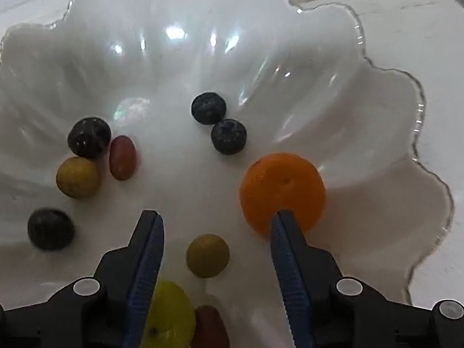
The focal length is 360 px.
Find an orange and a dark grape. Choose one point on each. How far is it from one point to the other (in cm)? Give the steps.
Orange: pixel (283, 192), depth ≈ 16.8 cm
Dark grape: pixel (50, 228), depth ≈ 18.3 cm
Difference in the image plane ≈ 13.1 cm
Depth difference = 18.3 - 16.8 = 1.5 cm
Distance = √(difference in the image plane² + depth difference²) = √(13.1² + 1.5²) = 13.2 cm
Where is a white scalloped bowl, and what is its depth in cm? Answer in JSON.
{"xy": [187, 15], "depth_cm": 23.6}
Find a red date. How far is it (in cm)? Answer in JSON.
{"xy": [211, 326], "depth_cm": 15.3}
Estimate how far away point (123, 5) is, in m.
0.235
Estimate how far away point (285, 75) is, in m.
0.221
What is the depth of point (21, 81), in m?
0.220
